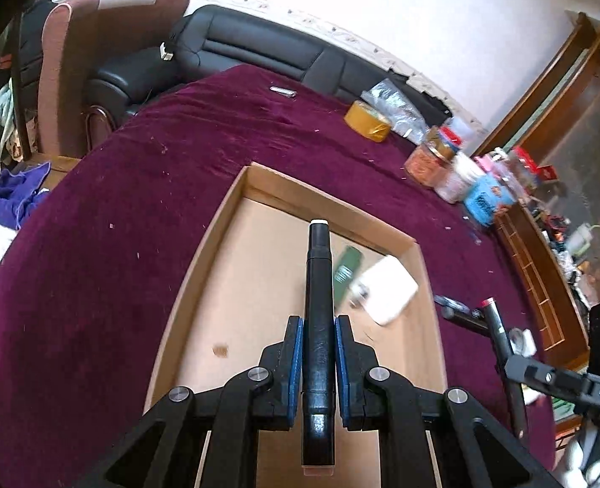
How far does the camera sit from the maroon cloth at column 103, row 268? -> Approximately 0.144 meters
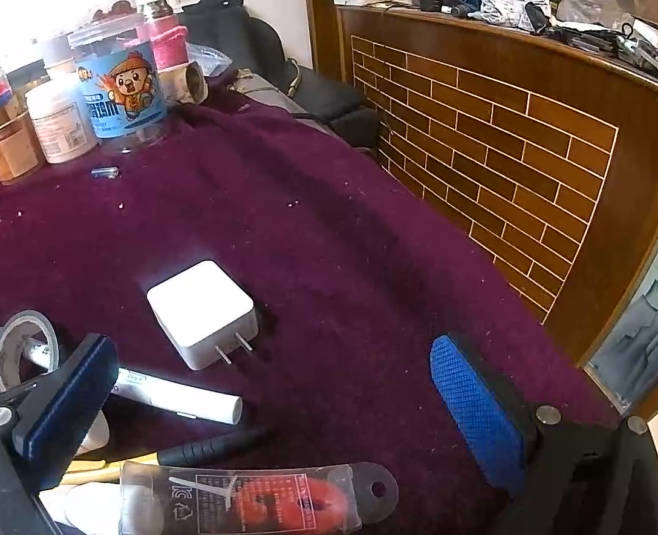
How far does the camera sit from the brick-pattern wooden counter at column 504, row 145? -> Approximately 0.728 meters
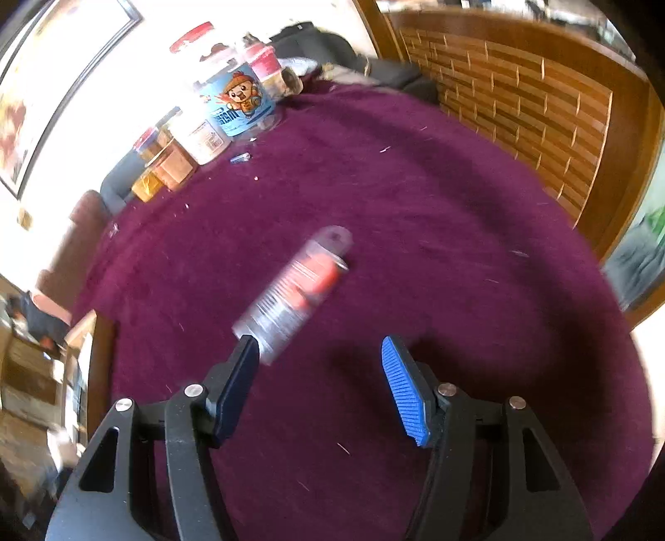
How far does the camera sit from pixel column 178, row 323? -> Approximately 0.226 meters
